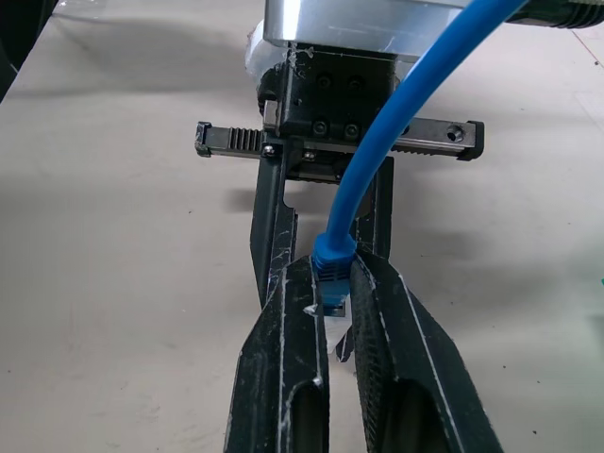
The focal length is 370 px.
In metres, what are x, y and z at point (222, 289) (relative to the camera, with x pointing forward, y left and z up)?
(0.145, 0.029, -0.024)

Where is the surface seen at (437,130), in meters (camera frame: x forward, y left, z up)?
(0.123, -0.046, 0.032)

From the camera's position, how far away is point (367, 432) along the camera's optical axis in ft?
0.228

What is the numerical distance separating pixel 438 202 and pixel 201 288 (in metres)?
0.112

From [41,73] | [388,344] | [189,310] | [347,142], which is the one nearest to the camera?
[388,344]

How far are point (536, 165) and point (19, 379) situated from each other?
24.3 cm

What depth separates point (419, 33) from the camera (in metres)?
0.087

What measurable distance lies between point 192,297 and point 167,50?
0.167m

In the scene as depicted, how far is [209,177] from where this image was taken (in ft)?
0.573

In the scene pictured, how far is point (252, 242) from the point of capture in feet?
0.405

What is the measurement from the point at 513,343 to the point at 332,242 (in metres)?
0.098

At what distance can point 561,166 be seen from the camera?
0.626ft

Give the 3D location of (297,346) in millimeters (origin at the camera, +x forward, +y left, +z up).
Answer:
(63, 0, -20)

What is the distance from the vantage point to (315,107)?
4.32 inches

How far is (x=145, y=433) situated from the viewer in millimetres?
119

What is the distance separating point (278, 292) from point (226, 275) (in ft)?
0.252

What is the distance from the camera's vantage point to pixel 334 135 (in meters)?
0.111

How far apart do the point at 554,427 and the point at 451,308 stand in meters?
0.049

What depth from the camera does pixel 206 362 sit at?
0.131 metres

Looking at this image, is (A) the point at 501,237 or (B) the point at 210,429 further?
(A) the point at 501,237

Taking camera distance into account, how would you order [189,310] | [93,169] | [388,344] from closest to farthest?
[388,344] < [189,310] < [93,169]

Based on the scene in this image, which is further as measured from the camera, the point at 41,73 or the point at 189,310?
the point at 41,73

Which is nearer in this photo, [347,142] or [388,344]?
[388,344]
